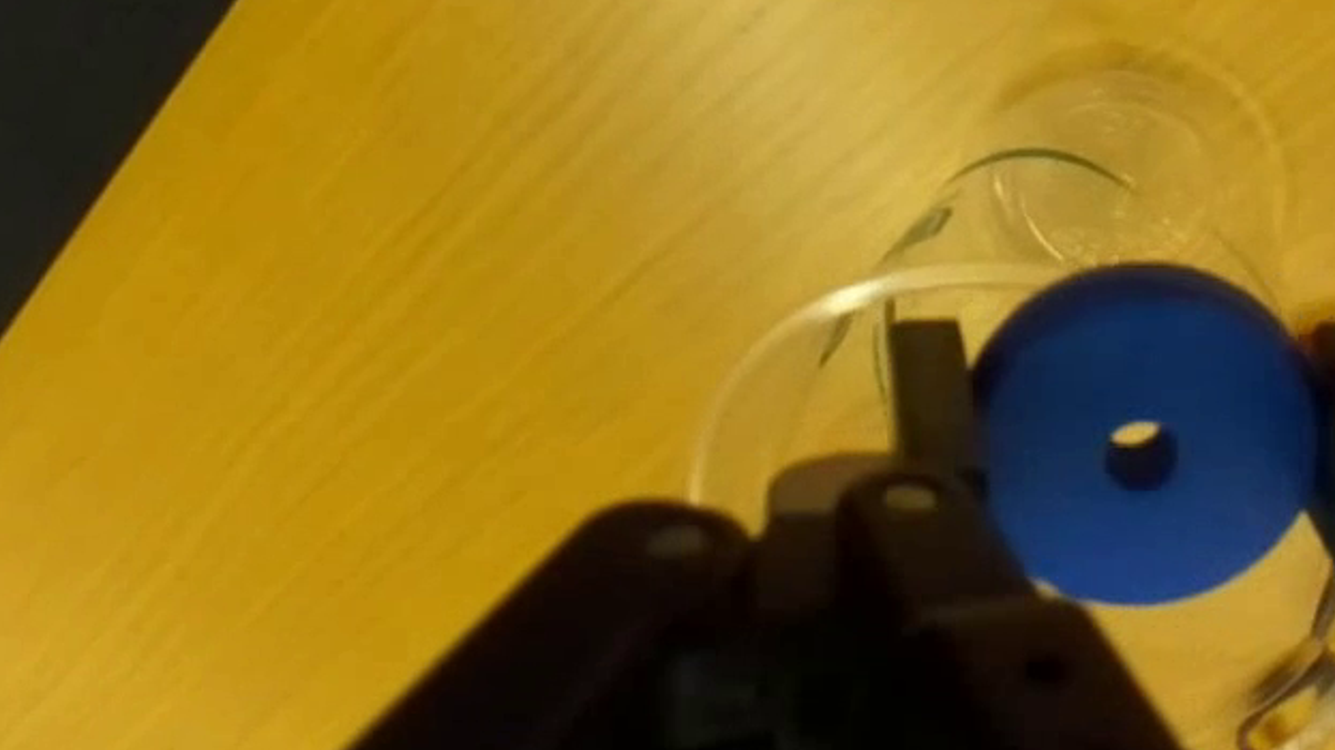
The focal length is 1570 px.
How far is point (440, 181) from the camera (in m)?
0.351
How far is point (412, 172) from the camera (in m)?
0.352
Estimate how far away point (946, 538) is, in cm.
12.0
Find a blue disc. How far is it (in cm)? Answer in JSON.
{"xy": [1143, 378], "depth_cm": 16.7}
